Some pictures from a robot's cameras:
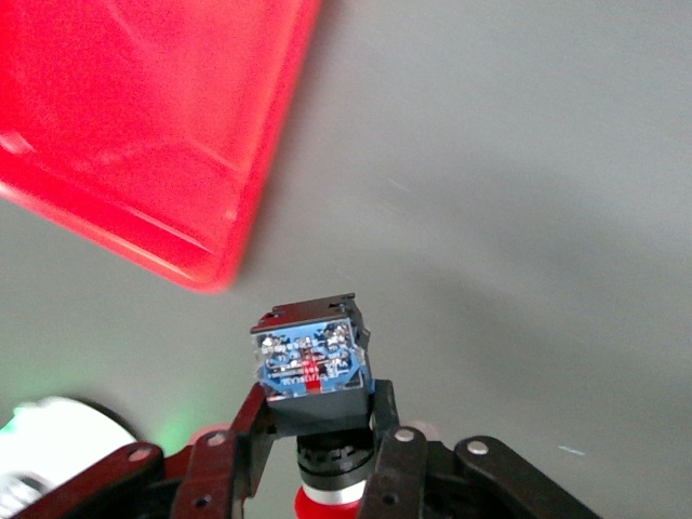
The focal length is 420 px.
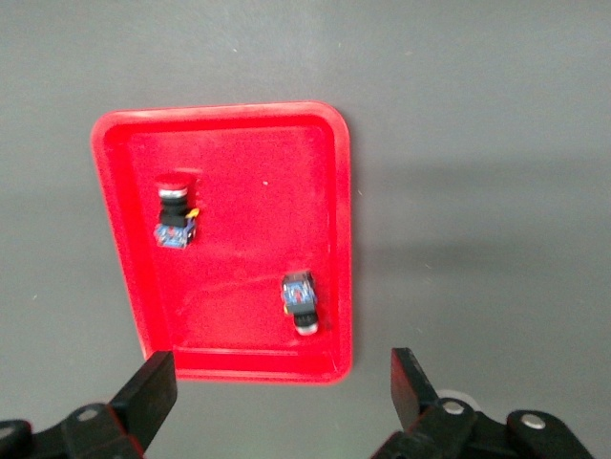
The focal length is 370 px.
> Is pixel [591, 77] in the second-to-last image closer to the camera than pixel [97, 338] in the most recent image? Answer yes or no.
Yes
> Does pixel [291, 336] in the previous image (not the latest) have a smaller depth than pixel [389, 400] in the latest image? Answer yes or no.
Yes
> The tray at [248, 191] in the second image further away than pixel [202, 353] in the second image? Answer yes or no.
No
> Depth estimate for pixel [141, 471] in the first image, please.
4.1 inches
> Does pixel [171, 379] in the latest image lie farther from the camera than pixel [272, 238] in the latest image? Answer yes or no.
No
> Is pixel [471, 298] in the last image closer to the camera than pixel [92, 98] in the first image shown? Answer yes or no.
No
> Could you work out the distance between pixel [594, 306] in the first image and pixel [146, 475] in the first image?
11.6 inches
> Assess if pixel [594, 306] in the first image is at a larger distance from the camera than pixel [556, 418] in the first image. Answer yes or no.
No
